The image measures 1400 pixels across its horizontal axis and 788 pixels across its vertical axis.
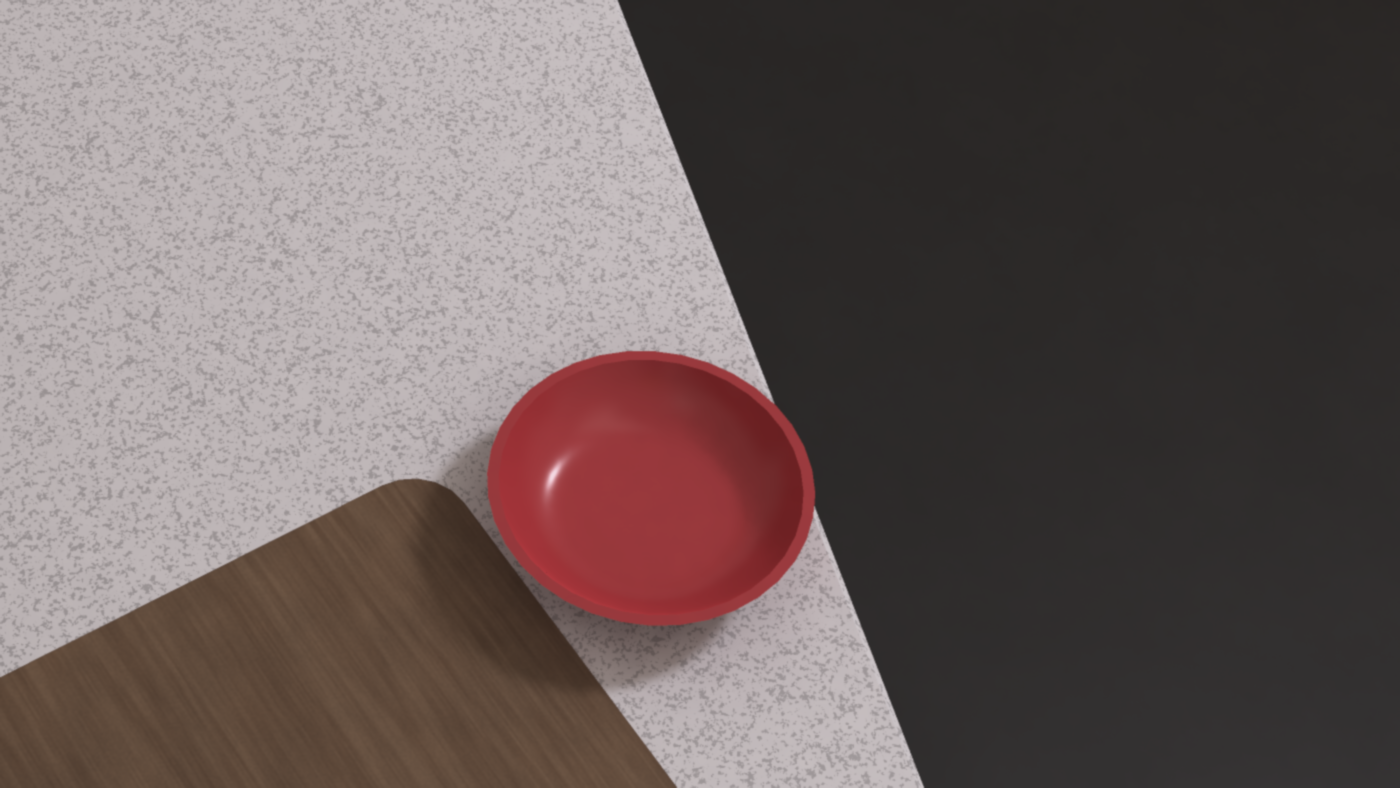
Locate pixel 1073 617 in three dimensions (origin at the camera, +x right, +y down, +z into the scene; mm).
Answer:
(213, 128, 1438)

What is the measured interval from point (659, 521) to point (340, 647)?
8.9 centimetres

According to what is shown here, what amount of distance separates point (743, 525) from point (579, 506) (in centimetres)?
4.3

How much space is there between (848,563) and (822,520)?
0.104ft

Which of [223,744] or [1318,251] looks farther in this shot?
[1318,251]

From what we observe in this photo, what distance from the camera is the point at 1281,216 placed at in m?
1.634

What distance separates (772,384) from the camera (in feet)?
4.956

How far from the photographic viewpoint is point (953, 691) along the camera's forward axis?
140.1cm

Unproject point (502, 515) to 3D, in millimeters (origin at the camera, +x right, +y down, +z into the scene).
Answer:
(-50, 31, 635)

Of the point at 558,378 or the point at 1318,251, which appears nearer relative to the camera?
the point at 558,378

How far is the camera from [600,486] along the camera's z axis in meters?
0.661

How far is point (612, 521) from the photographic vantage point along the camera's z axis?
655mm

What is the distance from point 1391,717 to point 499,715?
91.8cm

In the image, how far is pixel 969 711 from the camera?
139.4 cm

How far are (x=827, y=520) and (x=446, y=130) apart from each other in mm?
755

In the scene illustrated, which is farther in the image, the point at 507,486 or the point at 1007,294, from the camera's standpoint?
the point at 1007,294

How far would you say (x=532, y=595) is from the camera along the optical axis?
2.113 ft

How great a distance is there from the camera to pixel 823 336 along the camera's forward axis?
1.536 m

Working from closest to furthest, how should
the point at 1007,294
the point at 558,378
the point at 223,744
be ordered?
1. the point at 223,744
2. the point at 558,378
3. the point at 1007,294

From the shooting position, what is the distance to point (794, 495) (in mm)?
652

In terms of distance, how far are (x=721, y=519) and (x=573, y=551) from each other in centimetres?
4.0

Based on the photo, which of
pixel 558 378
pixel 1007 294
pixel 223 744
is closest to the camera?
pixel 223 744

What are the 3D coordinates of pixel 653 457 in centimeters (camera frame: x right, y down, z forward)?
(-1.2, 1.7, 66.8)
